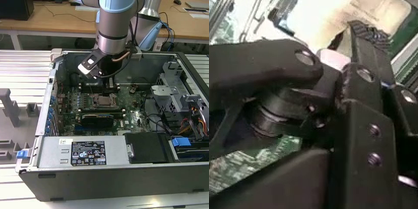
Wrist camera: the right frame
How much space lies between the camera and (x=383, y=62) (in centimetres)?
14.5

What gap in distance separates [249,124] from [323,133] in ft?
0.067

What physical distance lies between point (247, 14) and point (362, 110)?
0.317ft

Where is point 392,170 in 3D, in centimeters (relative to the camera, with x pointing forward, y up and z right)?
(8.3, -1.3, 1.6)

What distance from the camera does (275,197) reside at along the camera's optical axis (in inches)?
2.81

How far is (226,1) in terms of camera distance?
0.565ft

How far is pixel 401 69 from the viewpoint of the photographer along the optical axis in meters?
0.191

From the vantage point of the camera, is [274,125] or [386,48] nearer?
[274,125]

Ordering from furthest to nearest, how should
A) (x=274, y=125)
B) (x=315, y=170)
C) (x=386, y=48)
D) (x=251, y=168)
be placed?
(x=251, y=168) > (x=386, y=48) > (x=274, y=125) > (x=315, y=170)

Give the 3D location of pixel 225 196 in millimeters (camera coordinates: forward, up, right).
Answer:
(68, -15, -14)

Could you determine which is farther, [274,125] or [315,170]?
[274,125]

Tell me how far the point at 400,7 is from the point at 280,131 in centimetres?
8.6

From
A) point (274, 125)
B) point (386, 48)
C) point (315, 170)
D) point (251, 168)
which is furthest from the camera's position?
point (251, 168)

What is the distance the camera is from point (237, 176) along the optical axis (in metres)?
0.235

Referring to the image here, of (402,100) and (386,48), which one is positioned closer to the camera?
(402,100)

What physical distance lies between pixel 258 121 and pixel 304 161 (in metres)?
0.030

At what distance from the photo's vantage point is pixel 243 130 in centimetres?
10.7

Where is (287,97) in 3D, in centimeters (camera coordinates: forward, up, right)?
(10.6, 0.2, -0.7)

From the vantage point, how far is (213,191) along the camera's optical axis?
0.242 metres

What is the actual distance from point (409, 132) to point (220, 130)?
0.049m

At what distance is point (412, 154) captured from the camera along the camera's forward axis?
4.02 inches

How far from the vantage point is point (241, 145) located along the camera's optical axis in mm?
105
